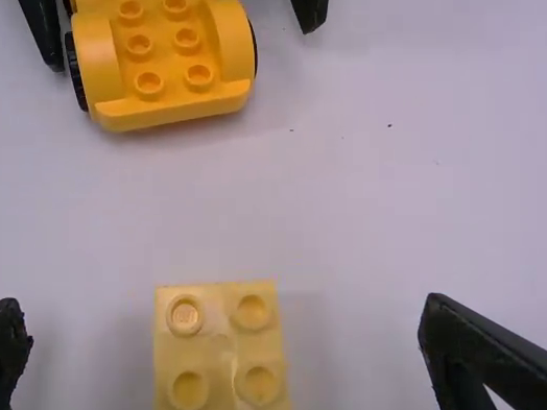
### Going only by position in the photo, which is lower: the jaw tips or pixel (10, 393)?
pixel (10, 393)

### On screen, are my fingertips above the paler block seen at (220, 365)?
yes

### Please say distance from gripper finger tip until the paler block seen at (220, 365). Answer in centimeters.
1.2 centimeters

